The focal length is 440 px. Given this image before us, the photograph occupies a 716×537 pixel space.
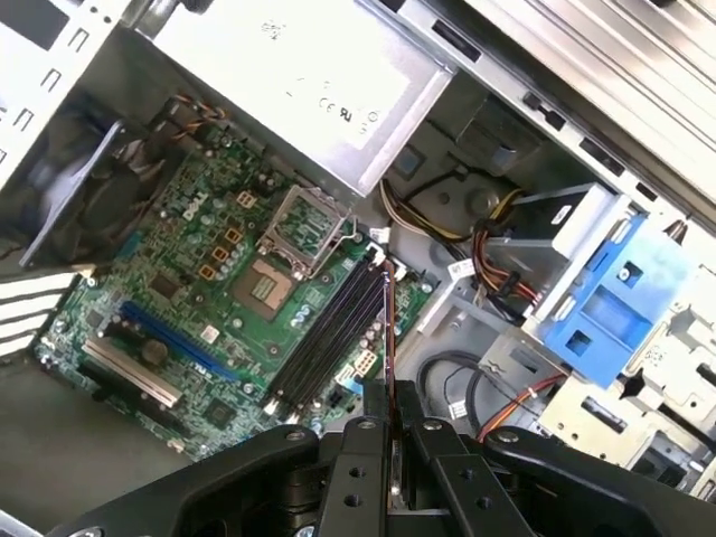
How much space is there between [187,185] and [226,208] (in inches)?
1.45

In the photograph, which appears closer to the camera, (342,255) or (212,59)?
(212,59)

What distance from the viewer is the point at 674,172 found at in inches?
8.49

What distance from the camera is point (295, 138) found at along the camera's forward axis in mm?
220

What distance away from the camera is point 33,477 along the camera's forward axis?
274 mm

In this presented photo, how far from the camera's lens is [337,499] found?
8.1 centimetres

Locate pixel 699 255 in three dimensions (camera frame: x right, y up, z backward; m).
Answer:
(0.177, 0.009, -0.228)

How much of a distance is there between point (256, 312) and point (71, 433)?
0.526 ft

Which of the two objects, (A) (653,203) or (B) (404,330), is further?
(B) (404,330)

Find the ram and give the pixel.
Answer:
[388, 329]

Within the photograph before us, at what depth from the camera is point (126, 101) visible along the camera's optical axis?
249 millimetres

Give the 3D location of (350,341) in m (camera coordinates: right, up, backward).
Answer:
(-0.007, -0.057, -0.369)

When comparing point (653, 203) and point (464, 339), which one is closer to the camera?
point (653, 203)

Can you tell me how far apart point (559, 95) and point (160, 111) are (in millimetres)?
243

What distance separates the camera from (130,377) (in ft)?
1.16

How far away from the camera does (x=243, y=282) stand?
365mm

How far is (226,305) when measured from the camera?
1.208ft

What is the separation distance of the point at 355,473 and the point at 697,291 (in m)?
0.23
